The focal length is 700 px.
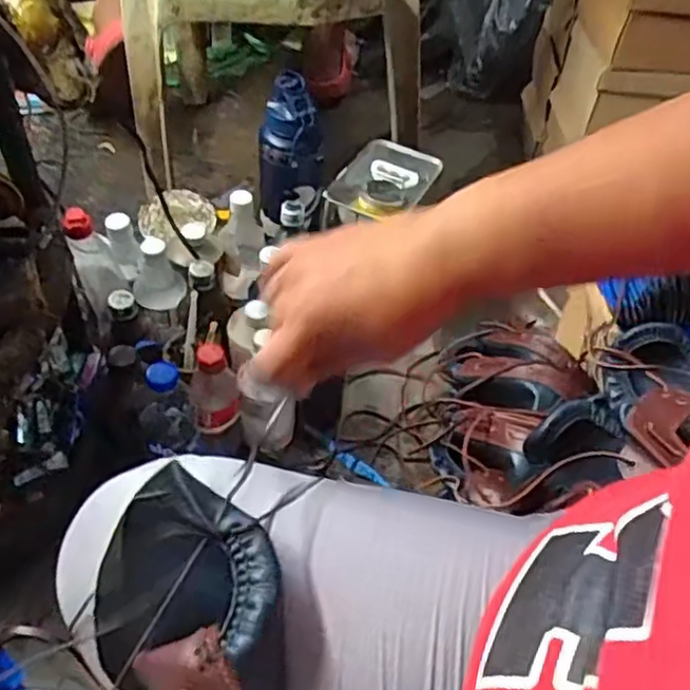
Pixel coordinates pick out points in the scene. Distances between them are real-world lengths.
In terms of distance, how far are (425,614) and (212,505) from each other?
0.371ft

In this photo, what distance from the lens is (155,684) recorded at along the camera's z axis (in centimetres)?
32.7

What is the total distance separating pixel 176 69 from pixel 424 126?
1.587 ft

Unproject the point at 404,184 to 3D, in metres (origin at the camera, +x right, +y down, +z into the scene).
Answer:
(0.076, -0.205, 0.896)

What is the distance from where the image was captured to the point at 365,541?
0.361 m

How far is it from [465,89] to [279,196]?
0.668 meters

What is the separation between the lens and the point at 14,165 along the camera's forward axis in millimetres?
671

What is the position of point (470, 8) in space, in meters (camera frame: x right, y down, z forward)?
(0.244, -0.656, 1.371)

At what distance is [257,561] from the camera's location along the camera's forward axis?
12.62 inches

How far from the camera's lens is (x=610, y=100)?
0.991m

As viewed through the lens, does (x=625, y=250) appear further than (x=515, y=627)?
Yes

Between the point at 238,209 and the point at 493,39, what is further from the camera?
the point at 493,39

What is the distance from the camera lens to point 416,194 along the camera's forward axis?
887 millimetres

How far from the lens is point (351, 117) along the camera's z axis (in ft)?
4.511

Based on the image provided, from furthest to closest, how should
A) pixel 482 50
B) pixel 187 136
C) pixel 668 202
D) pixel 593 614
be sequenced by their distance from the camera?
1. pixel 482 50
2. pixel 187 136
3. pixel 668 202
4. pixel 593 614

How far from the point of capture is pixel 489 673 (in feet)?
0.787

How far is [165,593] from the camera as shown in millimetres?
329

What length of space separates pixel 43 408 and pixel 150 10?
515mm

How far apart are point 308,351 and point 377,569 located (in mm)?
114

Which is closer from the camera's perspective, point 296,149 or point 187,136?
point 296,149

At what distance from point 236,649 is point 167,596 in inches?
1.75

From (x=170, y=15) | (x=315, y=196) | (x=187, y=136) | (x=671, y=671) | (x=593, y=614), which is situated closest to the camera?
(x=671, y=671)

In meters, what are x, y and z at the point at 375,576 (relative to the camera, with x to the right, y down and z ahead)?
(0.015, 0.114, 0.345)
